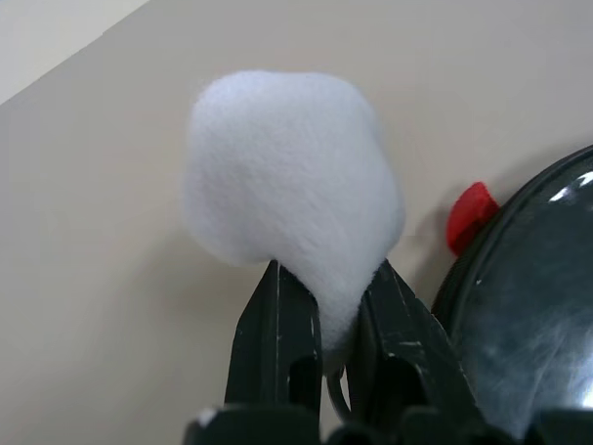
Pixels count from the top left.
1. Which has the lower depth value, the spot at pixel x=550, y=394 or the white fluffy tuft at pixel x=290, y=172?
the white fluffy tuft at pixel x=290, y=172
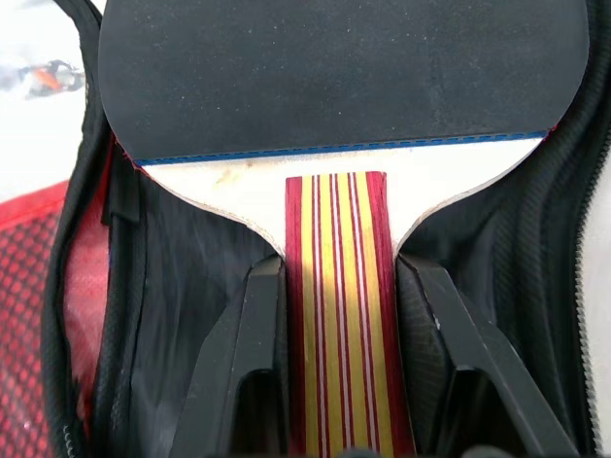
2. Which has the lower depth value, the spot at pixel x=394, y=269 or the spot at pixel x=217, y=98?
the spot at pixel x=394, y=269
